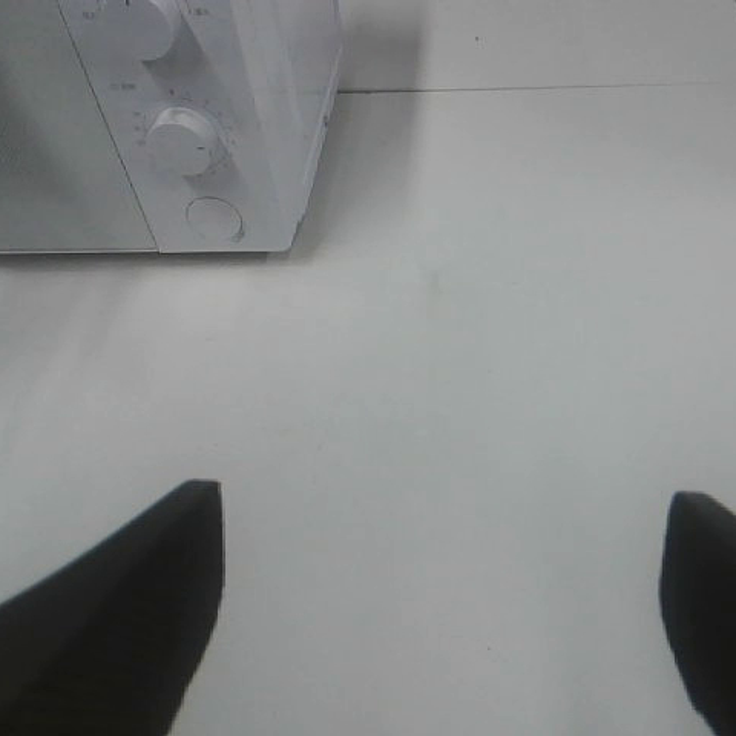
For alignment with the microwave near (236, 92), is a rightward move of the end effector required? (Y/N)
N

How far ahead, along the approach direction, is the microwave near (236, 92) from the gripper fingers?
I'd say 0.37 m.

